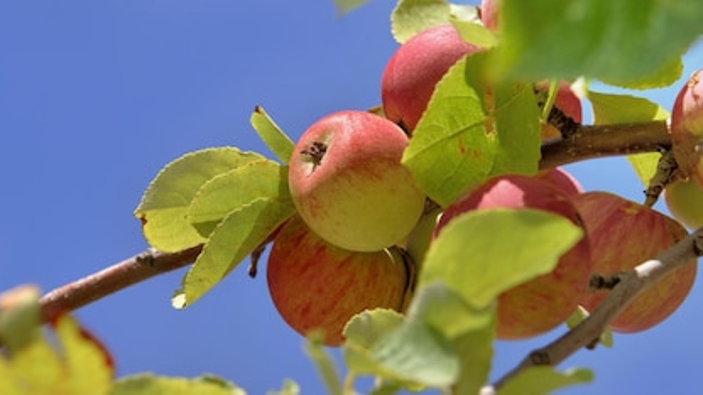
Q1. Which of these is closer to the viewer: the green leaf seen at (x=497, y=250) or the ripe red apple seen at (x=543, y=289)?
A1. green leaf

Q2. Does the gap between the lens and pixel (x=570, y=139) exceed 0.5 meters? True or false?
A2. True

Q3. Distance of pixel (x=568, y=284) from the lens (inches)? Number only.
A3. 33

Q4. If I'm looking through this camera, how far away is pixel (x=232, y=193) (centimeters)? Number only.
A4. 104

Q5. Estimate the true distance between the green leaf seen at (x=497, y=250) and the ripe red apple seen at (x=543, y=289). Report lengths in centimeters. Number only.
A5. 19

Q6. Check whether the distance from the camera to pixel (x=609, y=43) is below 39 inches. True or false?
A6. True

